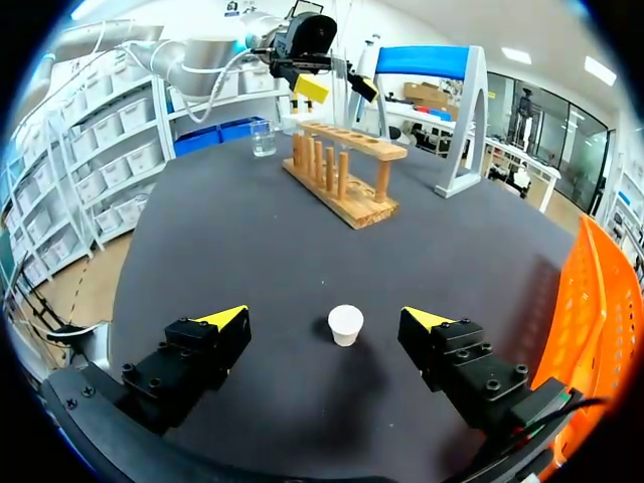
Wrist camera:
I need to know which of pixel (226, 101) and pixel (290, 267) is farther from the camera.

Pixel (226, 101)

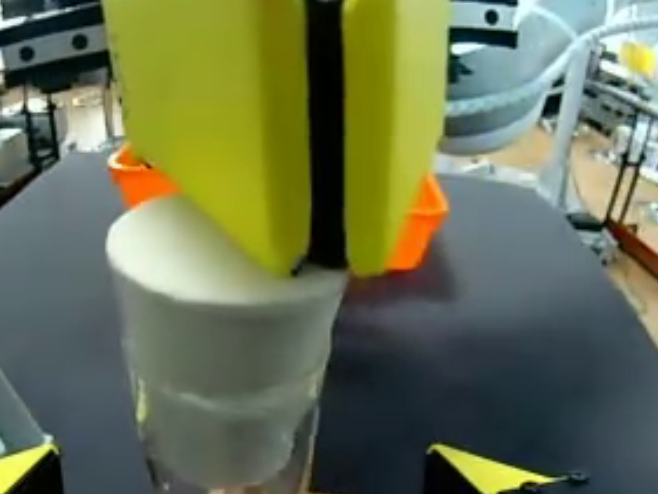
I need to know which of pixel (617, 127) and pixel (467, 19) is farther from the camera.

Pixel (617, 127)

